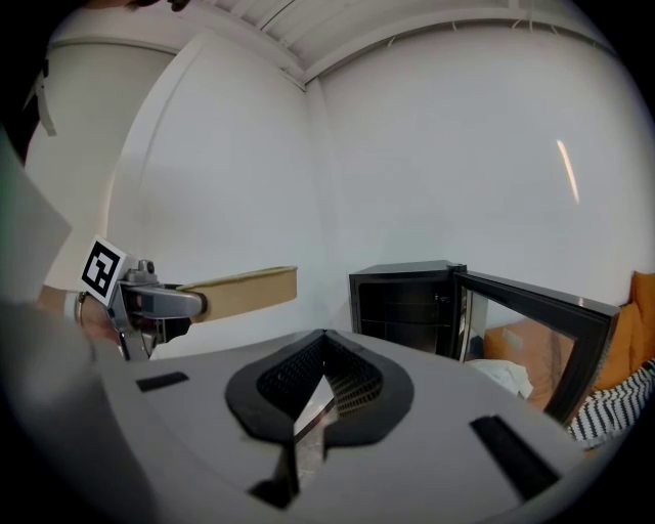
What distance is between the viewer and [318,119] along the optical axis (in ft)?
3.22

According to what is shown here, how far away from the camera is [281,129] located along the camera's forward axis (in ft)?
2.65

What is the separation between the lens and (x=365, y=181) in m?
0.85

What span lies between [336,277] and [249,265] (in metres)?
0.53

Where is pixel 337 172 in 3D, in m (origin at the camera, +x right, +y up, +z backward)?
(0.064, 0.566, -0.946)

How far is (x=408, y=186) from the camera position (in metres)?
0.72

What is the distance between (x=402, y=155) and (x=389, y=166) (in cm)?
10.1

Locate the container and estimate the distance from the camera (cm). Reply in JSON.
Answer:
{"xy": [247, 291], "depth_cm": 17.3}

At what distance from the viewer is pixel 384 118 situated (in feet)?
2.45

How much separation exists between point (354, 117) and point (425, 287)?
3.828 feet

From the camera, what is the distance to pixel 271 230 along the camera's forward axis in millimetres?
729

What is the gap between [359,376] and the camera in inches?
2.70

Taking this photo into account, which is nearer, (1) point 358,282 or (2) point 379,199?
(1) point 358,282

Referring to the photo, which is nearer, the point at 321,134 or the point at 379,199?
the point at 379,199

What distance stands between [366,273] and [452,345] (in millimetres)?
370

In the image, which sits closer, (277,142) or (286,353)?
(286,353)

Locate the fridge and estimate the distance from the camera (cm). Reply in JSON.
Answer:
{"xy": [407, 302], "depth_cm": 69.0}

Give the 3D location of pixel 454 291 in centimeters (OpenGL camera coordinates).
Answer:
(35.6, -9.3, -35.5)

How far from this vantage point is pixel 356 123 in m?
0.85
